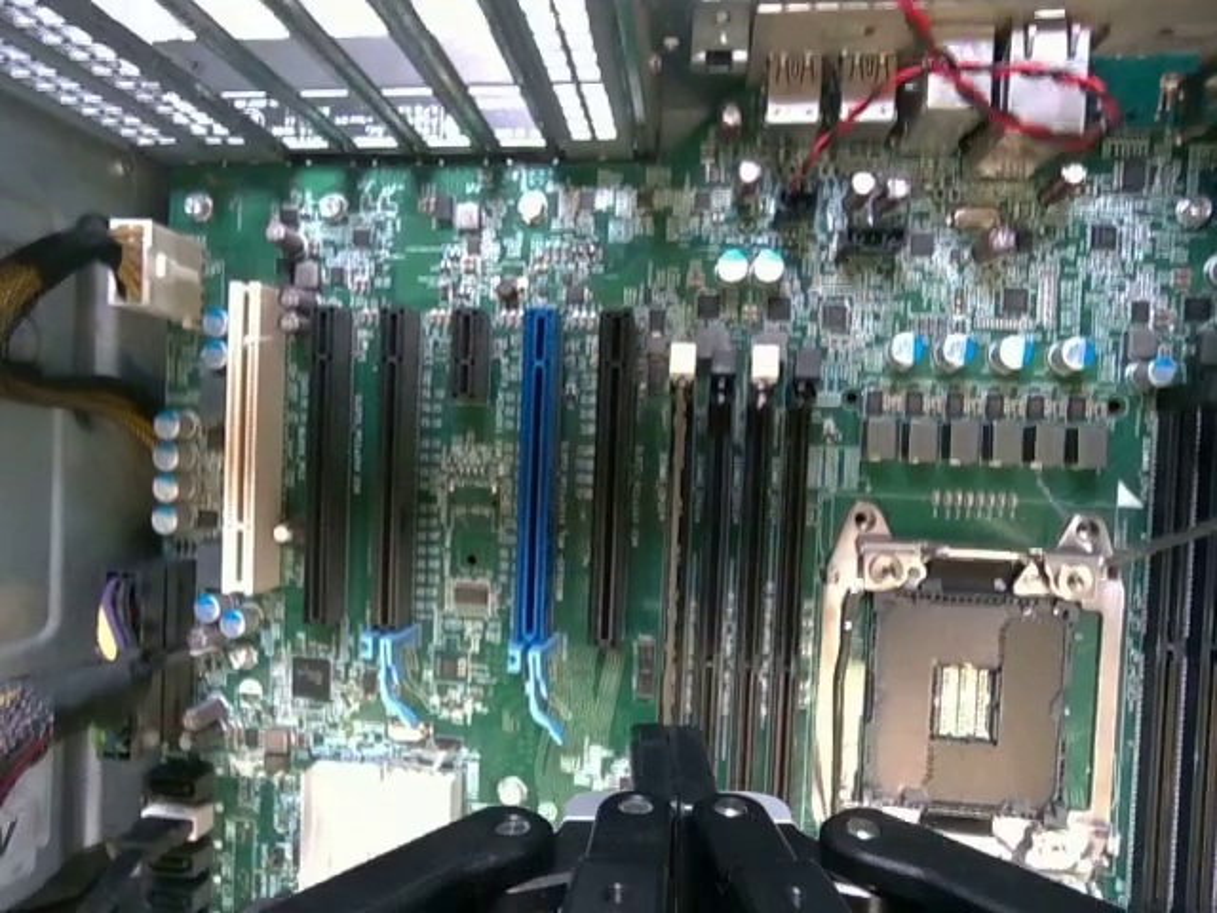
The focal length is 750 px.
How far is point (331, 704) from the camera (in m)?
0.219
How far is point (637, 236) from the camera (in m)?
0.206
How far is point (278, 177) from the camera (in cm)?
21.7
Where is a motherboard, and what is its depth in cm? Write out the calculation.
Location: (546, 457)
Opposite edges: (158, 490), (1169, 479)
Apparent span = sqrt((1169 - 158)^2 + (490 - 479)^2) = 1011 px
Real span ≈ 27.3 cm
Depth = focal length * real span / apparent span = 750 * 27.3 / 1011 = 20.3 cm
